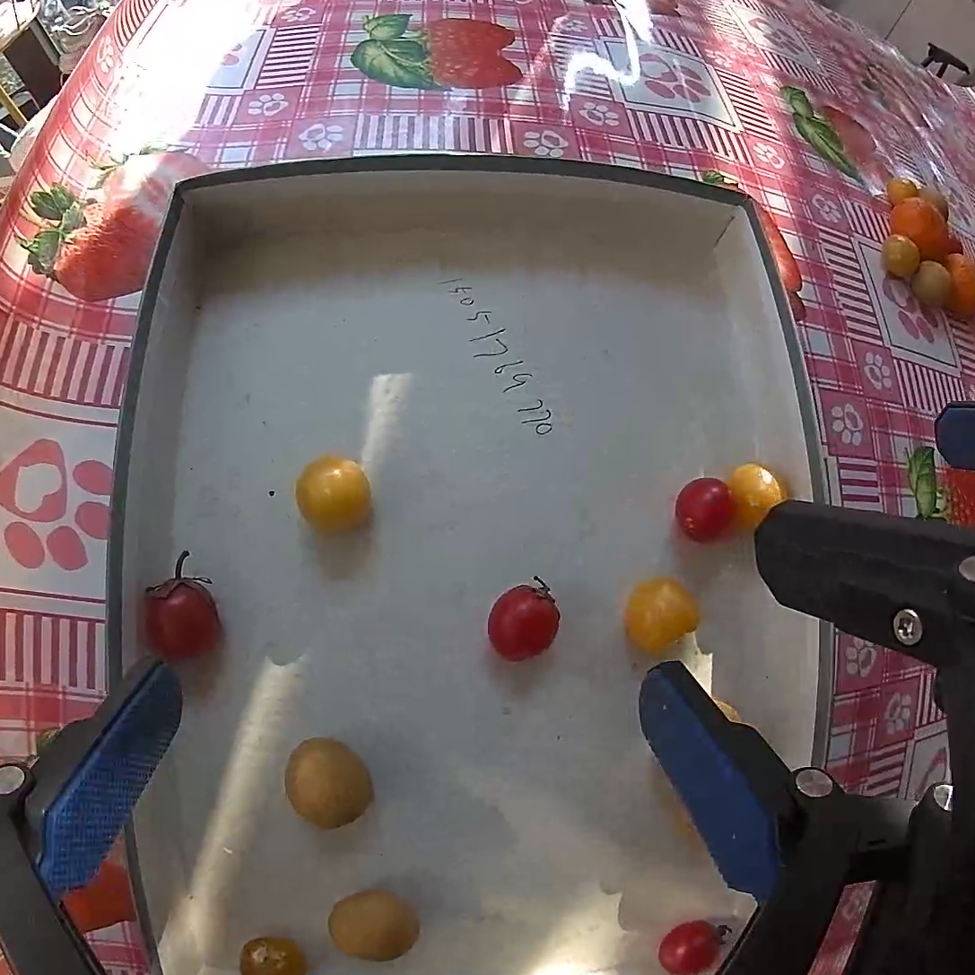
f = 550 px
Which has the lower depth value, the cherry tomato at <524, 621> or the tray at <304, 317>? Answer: the cherry tomato
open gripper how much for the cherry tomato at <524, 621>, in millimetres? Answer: around 21 millimeters
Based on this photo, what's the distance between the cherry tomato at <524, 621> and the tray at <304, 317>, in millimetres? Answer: around 123 millimeters
